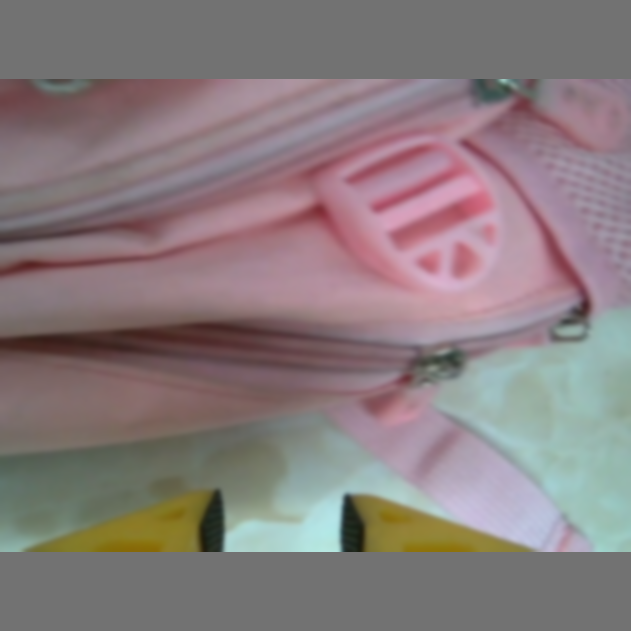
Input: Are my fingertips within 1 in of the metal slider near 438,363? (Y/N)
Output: N
